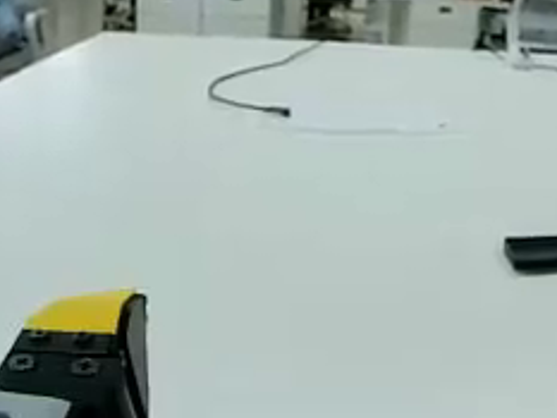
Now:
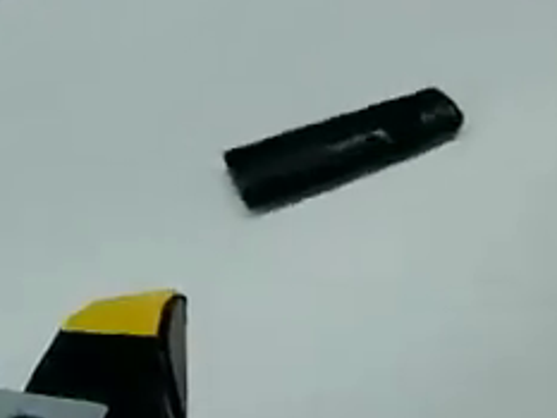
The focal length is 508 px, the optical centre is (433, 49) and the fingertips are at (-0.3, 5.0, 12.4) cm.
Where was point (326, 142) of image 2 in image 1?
out of view
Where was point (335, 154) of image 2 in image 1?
out of view
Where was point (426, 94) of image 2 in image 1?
out of view
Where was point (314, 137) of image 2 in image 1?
out of view
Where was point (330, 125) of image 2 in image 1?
out of view
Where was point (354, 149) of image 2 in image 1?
out of view
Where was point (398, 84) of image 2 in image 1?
out of view
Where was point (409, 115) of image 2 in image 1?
out of view
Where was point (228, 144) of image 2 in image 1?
[508, 235]
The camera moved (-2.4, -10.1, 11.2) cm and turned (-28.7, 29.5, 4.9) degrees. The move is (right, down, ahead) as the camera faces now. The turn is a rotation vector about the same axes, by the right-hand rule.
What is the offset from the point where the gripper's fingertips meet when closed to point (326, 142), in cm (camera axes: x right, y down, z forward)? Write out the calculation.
Same point in image 1: out of view, so can't triangulate
Depth by eye ~ 28.6 cm
Right of the camera ~ -6.2 cm
Down from the camera ~ 5.4 cm
Offset = (right, down, depth) - fingertips = (-6.2, 5.4, 28.6) - (-0.3, 5.0, 12.4) = (-5.9, 0.4, 16.2) cm
Is that point where the fingertips would close? no
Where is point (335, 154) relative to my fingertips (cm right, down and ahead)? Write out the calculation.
Same point in image 1: out of view, so can't triangulate
Depth by eye ~ 28.2 cm
Right of the camera ~ -5.6 cm
Down from the camera ~ 6.0 cm
Offset = (right, down, depth) - fingertips = (-5.6, 6.0, 28.2) - (-0.3, 5.0, 12.4) = (-5.3, 1.0, 15.8) cm
Is that point where the fingertips would close? no
